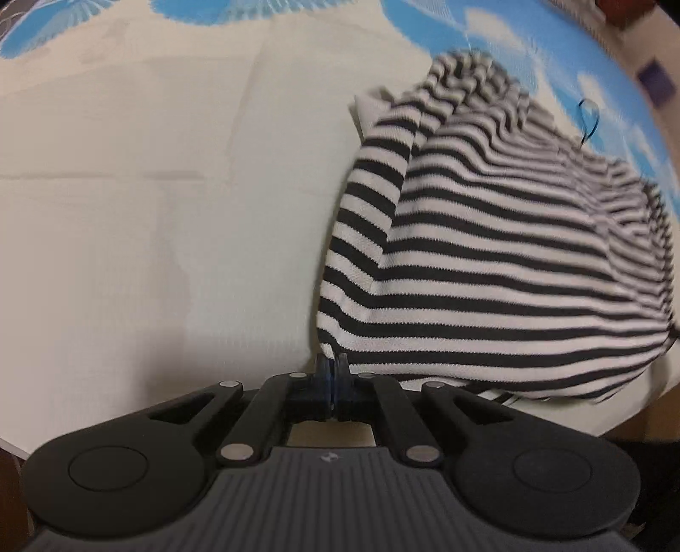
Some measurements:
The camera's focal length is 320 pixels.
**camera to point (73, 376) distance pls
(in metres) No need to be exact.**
0.15

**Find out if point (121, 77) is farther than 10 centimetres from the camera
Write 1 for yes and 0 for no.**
1

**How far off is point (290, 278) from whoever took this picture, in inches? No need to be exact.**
7

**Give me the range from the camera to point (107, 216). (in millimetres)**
170

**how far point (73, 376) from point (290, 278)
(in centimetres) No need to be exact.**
16

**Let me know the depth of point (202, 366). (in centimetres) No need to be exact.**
17

